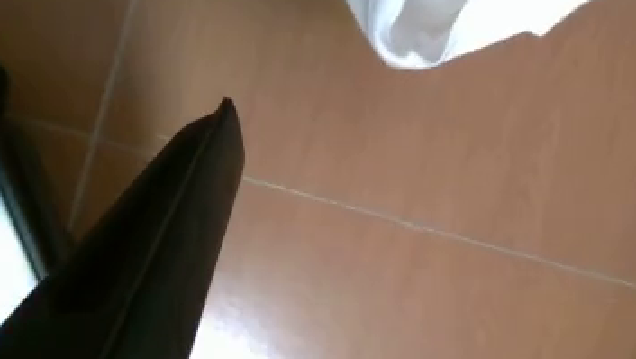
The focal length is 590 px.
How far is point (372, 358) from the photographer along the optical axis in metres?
0.76

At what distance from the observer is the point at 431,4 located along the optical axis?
1.250ft

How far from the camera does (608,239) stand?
0.77 meters

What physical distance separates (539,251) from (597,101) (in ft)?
0.73

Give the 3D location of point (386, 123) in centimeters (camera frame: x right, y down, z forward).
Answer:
(8.8, -7.1, 73.6)

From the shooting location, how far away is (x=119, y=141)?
2.364ft

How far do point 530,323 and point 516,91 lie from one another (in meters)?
0.32

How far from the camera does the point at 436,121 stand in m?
0.74

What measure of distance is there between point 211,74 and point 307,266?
0.852 ft

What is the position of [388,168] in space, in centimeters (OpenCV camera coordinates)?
(9.1, -1.4, 74.1)

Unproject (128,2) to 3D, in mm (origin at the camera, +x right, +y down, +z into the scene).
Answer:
(-216, -205, 704)

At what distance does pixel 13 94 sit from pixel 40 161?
80 millimetres

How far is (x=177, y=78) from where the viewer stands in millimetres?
714

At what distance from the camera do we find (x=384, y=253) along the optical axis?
747mm

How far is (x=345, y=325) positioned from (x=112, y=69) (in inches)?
16.40

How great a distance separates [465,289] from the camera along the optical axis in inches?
29.92

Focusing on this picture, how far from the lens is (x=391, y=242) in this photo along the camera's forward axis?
74.7 cm

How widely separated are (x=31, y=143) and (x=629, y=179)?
2.511 ft
